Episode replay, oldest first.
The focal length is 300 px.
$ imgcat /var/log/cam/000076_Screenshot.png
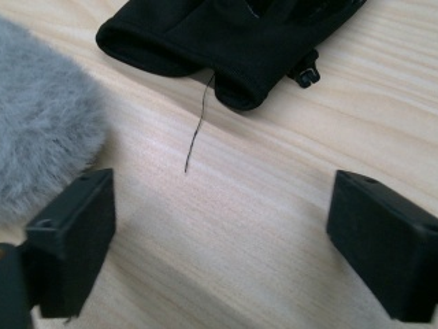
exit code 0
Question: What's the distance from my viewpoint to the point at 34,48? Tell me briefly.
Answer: About 105 mm.

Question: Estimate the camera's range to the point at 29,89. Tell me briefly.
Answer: Maybe 94 mm.

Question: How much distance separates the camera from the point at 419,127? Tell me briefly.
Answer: Maybe 134 mm.

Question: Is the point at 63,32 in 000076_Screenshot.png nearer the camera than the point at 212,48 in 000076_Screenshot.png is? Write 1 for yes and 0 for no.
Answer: 0

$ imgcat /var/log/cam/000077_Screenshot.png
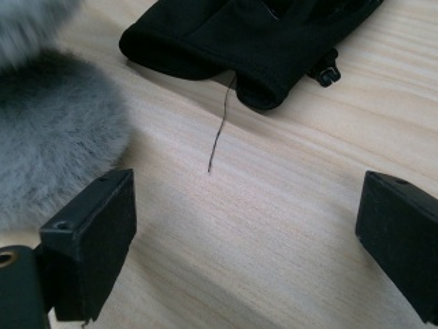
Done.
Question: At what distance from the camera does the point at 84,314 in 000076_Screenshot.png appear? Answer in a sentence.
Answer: It's 91 mm away.

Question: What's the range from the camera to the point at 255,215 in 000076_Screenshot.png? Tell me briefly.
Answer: Around 111 mm.

